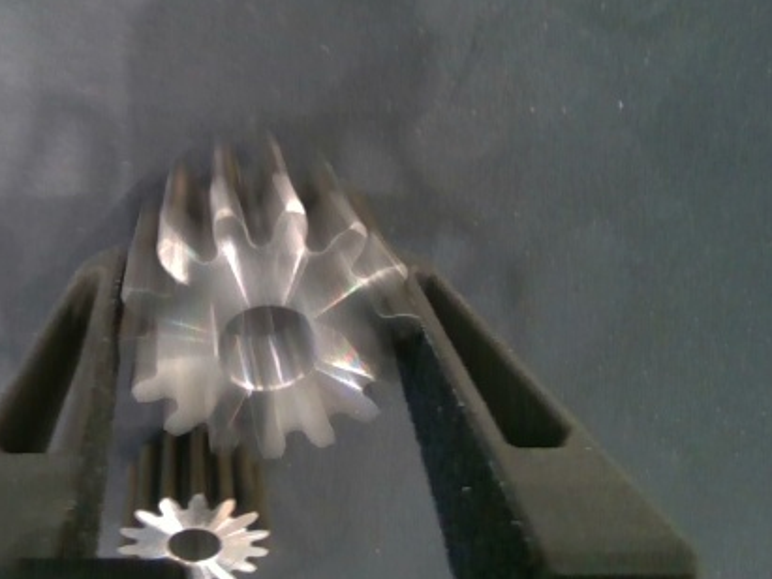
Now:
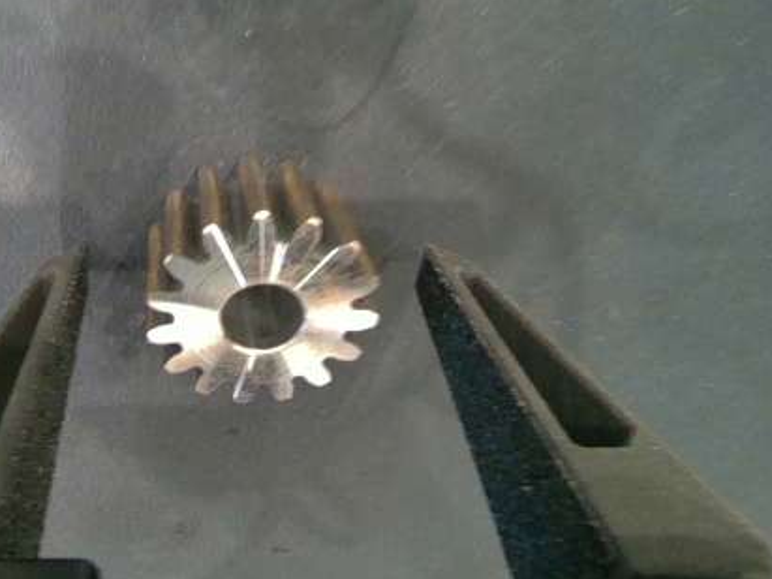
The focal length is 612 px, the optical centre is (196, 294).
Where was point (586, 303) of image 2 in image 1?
[421, 522]
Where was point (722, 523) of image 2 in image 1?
on the gripper
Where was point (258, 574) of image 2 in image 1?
out of view
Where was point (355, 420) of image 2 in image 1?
out of view
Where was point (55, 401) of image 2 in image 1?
on the gripper
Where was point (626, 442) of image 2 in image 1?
on the gripper
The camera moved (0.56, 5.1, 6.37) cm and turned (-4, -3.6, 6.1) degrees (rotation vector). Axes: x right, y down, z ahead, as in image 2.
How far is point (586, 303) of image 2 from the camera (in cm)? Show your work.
Same point in image 1: (421, 522)
Lens distortion: small
With the camera's turn undone = (421, 522) rotated by (4, 3.6, -6.1) degrees = (481, 453)
Shift in y = 453 - 303 = 150 px
Pixels from centre = 453 - 294 = 159 px
Depth = (focal length * move down - pixels from centre * move ahead) / shift = (612 * 5.1 - 159 * 6.37) / 150 = (3121.2 - 1012.83) / 150 = 2108.37 / 150 = 14.1 cm
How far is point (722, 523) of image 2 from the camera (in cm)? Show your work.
Same point in image 1: it moves with the camera, so can't triangulate
Depth by eye ~ 6.7 cm
